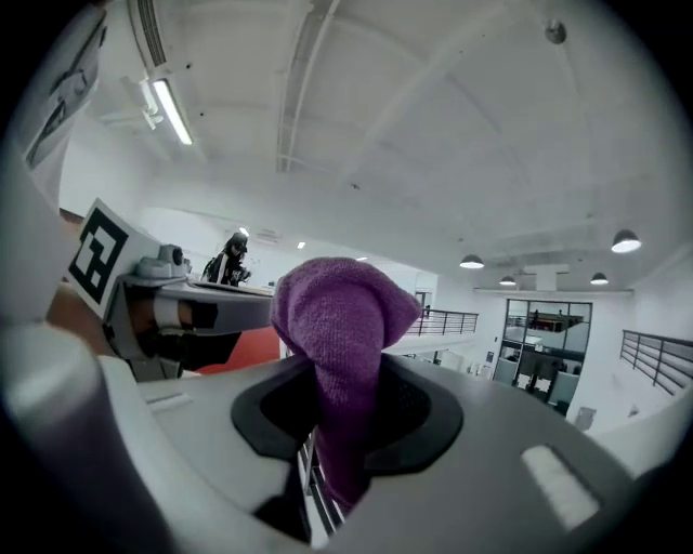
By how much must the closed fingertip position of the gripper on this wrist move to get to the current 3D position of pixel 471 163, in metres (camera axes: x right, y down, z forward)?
(2.040, -1.875, 1.965)

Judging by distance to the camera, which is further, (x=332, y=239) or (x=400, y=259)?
(x=400, y=259)

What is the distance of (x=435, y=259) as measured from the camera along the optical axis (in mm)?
4663

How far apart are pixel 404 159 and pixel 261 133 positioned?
93.99 inches

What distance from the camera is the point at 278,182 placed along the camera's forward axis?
9.105 ft

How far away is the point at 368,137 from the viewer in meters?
2.010

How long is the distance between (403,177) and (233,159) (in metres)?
3.322

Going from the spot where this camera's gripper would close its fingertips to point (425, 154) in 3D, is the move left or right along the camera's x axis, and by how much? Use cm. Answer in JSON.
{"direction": "right", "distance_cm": 124.4}

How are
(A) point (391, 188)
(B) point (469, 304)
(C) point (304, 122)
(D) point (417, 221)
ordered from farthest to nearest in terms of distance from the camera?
1. (B) point (469, 304)
2. (D) point (417, 221)
3. (A) point (391, 188)
4. (C) point (304, 122)

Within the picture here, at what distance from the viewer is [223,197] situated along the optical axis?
2.461 metres

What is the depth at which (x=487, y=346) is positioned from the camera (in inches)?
199.87

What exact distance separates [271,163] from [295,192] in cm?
71.1

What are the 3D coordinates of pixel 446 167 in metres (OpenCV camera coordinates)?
(1.688, -1.849, 2.342)

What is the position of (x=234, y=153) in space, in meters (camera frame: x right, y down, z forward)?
(-2.164, -2.214, 2.246)

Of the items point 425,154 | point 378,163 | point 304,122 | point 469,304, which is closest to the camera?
point 304,122

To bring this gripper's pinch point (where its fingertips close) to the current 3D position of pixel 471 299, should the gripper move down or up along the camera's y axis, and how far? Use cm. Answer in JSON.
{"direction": "down", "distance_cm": 108.6}

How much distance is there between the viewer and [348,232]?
3526 millimetres

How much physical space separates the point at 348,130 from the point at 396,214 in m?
2.344

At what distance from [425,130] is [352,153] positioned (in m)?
1.200

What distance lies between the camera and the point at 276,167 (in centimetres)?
261.9

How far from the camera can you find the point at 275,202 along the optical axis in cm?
285.9

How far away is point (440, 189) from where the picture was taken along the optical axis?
290.9 cm

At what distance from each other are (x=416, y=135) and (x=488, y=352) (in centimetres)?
757.6

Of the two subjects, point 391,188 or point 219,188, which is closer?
point 219,188

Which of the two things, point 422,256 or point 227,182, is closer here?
point 227,182

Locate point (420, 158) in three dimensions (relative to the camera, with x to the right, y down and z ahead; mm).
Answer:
(1197, -1947, 2343)

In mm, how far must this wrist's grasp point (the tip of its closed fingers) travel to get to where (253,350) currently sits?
1004
